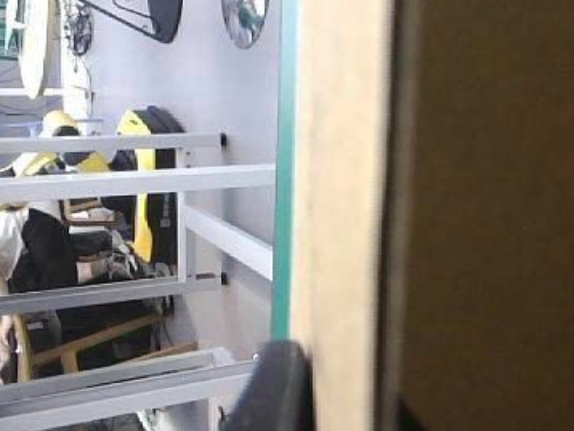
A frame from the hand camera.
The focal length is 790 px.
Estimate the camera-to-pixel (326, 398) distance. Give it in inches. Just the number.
3.8
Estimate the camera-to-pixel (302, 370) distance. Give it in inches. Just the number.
4.1
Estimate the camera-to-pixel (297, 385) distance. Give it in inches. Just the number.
4.0
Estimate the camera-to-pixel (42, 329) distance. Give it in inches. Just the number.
133.7
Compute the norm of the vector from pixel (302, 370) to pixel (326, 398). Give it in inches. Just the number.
0.3
